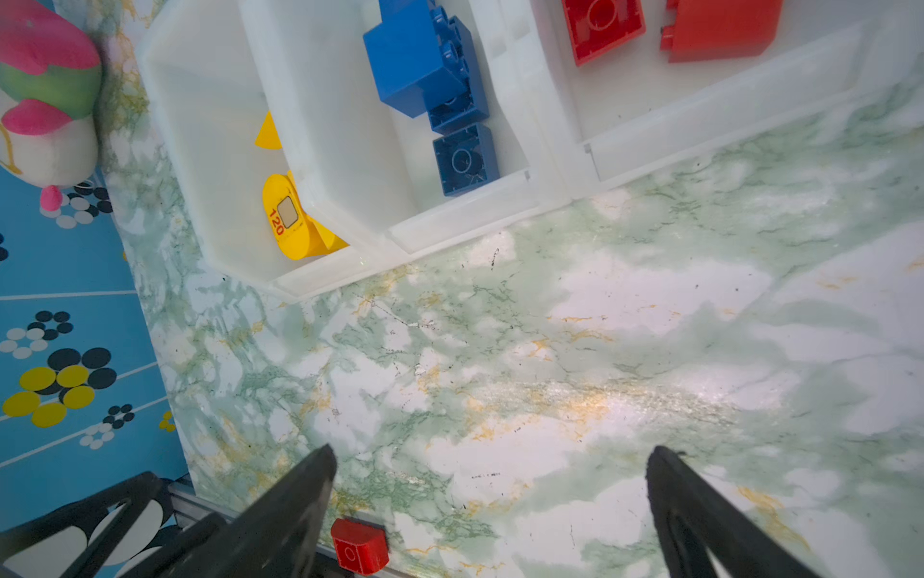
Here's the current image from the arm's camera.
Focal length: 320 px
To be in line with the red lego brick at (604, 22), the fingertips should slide 2.2 inches right.
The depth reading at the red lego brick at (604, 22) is 6.0 inches.
